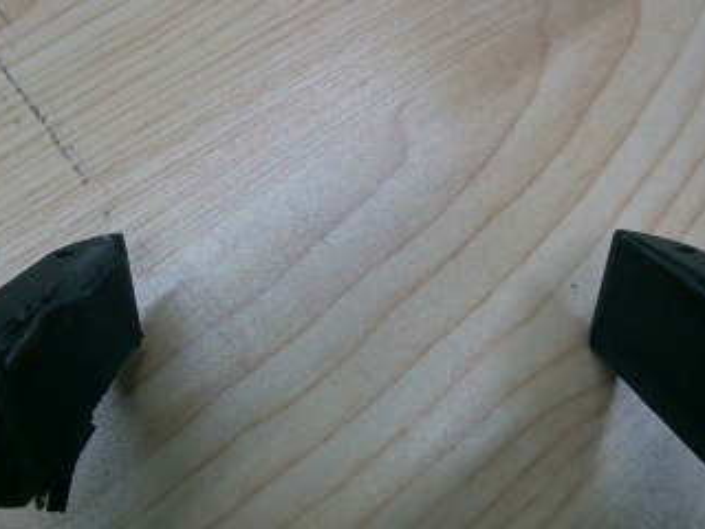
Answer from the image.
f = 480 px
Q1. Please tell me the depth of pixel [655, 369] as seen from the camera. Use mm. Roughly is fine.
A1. 77 millimetres.

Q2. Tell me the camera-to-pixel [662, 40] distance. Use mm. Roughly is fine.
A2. 135 millimetres.

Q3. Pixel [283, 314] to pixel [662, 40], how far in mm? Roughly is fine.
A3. 128 millimetres.

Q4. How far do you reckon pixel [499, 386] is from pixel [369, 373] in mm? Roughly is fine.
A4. 26 millimetres.

